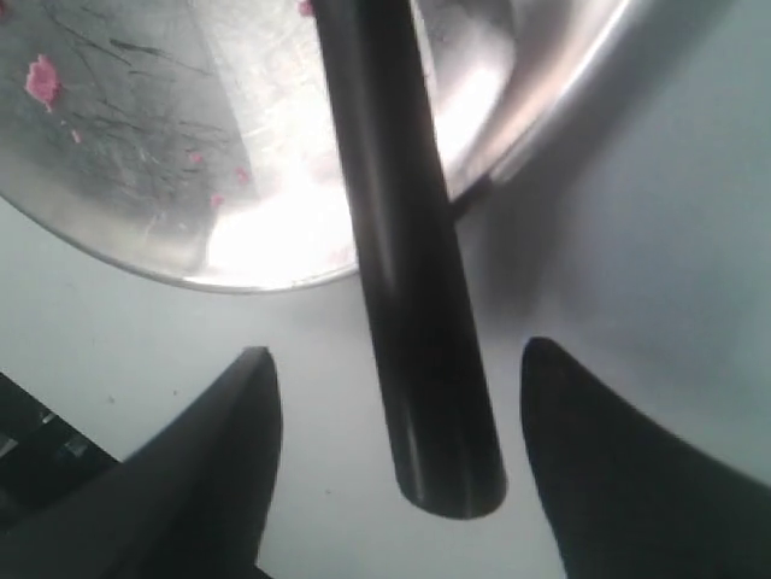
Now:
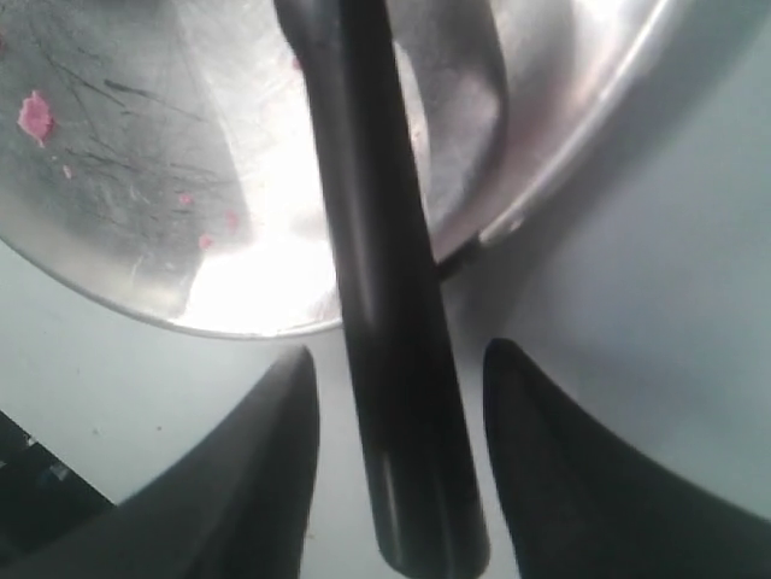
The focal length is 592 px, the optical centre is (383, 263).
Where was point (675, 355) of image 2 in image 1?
[682, 289]
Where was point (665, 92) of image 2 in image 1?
[672, 26]
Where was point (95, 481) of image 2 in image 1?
[112, 450]
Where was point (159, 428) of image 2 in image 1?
[175, 393]
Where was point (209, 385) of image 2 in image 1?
[223, 346]
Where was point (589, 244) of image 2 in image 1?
[598, 184]
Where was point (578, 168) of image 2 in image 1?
[587, 108]
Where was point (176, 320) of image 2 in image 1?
[193, 278]
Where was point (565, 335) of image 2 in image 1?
[575, 276]
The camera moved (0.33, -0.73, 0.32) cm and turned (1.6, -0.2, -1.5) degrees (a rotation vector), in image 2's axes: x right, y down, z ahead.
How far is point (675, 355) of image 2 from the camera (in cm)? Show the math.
Match in image 1: (682, 289)
Lens distortion: small
Without the rotation = (682, 289) rotated by (-1.6, 0.2, 1.5) degrees = (684, 314)
Shift in y = 314 - 355 = -41 px
Pixels from centre = 314 - 263 = 51 px
Depth = (focal length × move down - pixels from centre × move ahead) / shift = (592 × (-0.73) - 51 × 0.32) / (-41) = (-432.16 - 16.32) / (-41) = -448.48 / (-41) = 10.9 cm
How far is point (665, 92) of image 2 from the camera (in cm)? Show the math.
Match in image 1: (672, 26)
Lens distortion: small
Without the rotation = (672, 26) rotated by (-1.6, 0.2, 1.5) degrees = (677, 52)
Shift in y = 52 - 92 = -40 px
Pixels from centre = 52 - 263 = -211 px
Depth = (focal length × move down - pixels from centre × move ahead) / shift = (592 × (-0.73) - (-211) × 0.32) / (-40) = (-432.16 - (-67.52)) / (-40) = -364.64 / (-40) = 9.1 cm
